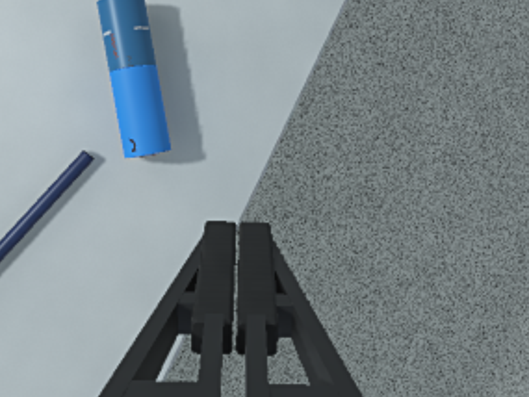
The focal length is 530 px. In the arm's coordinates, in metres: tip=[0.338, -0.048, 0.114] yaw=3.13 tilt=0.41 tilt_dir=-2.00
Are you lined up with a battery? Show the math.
Battery: at (134, 75)
Spot straight below the gripper: (192, 184)
Offset right in the picture ≈ -0.028 m
Offset up in the picture ≈ 0.048 m
Picture right, in the arm's axes = (cos(yaw), sin(yaw)) = (cos(3.13), sin(3.13)) = (-1.000, 0.012)
Picture up, in the arm's axes = (-sin(yaw), cos(yaw)) = (-0.012, -1.000)
Move = offset right × picture right + offset up × picture up = -0.028 × (-1.000, 0.012) + 0.048 × (-0.012, -1.000) = (0.027, -0.048) m
Target = tip + move = (0.338, -0.048) + (0.027, -0.048) = (0.365, -0.096) m
Length of the move = √(0.027² + (-0.048)²) = 0.055 m
Lined up (within 0.02 m)? 0.055 ≥ 0.02, so no
